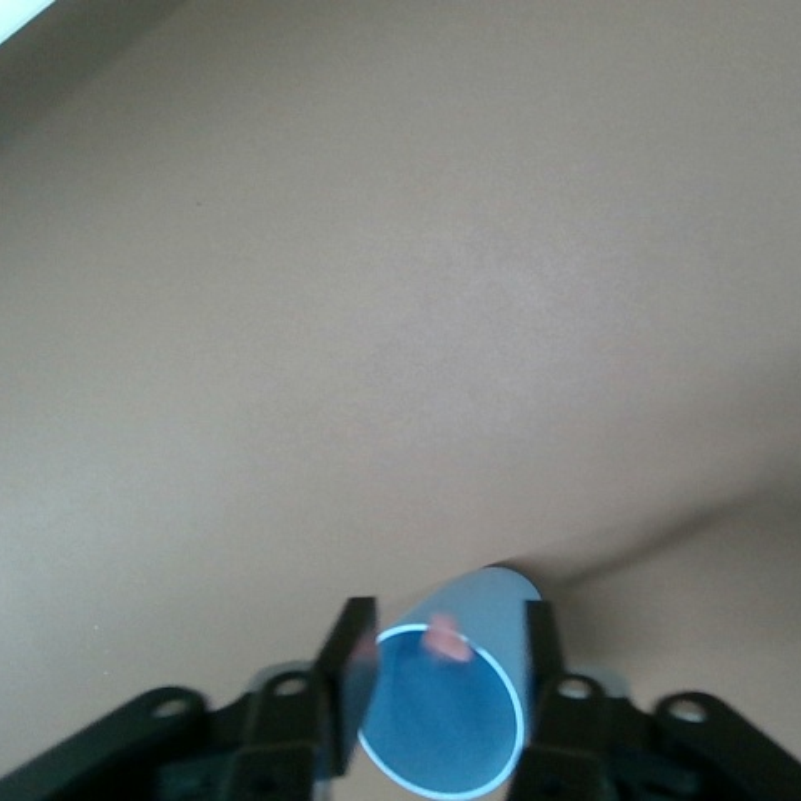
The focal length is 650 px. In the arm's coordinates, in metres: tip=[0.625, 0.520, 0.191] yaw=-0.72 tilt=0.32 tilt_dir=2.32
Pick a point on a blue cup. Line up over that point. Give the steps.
Blue cup: at (444, 730)
Where the gripper would land: (585, 480)
Offset right in the image: about -0.057 m
Offset up in the image: about -0.114 m
Image right, in the arm's axes = (cos(yaw), sin(yaw)) = (cos(-0.72), sin(-0.72)) = (0.752, -0.659)
Image up, in the arm's axes = (-sin(yaw), cos(yaw)) = (0.659, 0.752)
Move = offset right * image right + offset up * image up = -0.057 * (0.752, -0.659) + (-0.114) * (0.659, 0.752) = (-0.118, -0.048) m
New position = tip + move = (0.625, 0.520) + (-0.118, -0.048) = (0.507, 0.472) m
Length of the move = sqrt((-0.118)^2 + (-0.048)^2) = 0.127 m
Lined up before the move (within 0.02 m)? 0.127 >= 0.02, so no
